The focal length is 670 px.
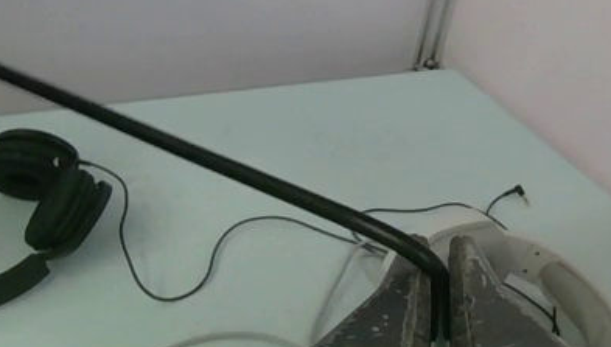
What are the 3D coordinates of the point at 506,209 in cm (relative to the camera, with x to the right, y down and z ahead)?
(21.8, 3.9, 70.6)

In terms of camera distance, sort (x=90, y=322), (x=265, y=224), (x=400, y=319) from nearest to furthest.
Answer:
1. (x=400, y=319)
2. (x=90, y=322)
3. (x=265, y=224)

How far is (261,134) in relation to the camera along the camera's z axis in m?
0.764

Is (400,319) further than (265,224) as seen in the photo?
No

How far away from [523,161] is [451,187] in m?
0.126

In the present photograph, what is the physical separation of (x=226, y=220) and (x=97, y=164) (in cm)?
13.9

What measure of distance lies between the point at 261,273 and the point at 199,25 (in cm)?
38.2

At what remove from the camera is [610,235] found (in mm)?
688

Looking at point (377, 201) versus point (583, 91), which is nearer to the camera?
point (377, 201)

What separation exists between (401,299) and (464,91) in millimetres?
857

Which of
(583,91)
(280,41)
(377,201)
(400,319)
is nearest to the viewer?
(400,319)

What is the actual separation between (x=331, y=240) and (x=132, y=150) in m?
0.225

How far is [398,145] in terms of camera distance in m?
0.784

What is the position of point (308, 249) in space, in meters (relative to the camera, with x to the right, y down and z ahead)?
(0.005, 0.069, 0.623)

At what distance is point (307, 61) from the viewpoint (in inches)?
37.43

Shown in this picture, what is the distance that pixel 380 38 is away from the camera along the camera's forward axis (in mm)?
979

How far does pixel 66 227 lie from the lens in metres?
0.547

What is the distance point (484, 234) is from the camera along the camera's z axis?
1.989 feet

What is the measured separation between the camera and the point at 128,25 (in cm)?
81.7

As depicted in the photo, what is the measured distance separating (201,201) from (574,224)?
391 mm

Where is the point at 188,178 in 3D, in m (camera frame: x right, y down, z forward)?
(-0.108, 0.004, 0.685)

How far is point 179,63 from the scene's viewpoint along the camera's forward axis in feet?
2.860

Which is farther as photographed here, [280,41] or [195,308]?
[280,41]
